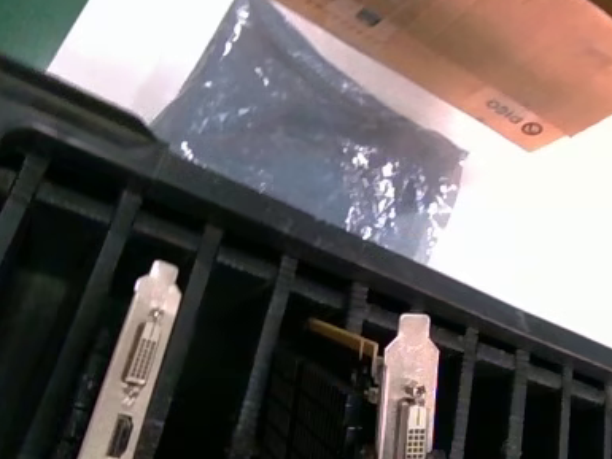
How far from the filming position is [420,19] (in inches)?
19.27

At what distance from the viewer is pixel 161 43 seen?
0.460 m

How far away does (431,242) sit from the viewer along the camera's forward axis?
0.506 meters

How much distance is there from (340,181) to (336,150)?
0.027 metres

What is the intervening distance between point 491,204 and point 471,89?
10.6cm

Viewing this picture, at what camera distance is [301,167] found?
467 millimetres

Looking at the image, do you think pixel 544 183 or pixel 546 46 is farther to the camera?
pixel 544 183

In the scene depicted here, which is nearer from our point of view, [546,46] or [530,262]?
[546,46]

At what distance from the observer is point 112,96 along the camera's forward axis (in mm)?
434

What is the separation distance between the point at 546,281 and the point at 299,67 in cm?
30.0

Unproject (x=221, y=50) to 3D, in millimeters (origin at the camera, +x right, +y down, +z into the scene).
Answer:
(-61, -132, 467)

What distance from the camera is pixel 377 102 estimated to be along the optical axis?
519mm

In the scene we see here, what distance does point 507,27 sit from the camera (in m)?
0.468

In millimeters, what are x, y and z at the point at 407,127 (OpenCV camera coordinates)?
(86, -86, 520)

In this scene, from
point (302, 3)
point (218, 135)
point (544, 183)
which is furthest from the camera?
point (544, 183)

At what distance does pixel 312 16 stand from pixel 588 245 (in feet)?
1.162

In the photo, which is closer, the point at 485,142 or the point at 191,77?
the point at 191,77

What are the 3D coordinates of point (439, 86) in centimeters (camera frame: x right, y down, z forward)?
(12.1, -12.9, 55.5)

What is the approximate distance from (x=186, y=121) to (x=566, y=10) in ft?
0.928

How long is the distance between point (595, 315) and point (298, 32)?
38.8 cm

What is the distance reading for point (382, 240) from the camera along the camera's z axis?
48.1 centimetres

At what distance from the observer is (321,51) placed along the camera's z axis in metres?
0.524

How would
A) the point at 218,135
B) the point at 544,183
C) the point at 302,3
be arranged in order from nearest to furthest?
the point at 218,135 < the point at 302,3 < the point at 544,183
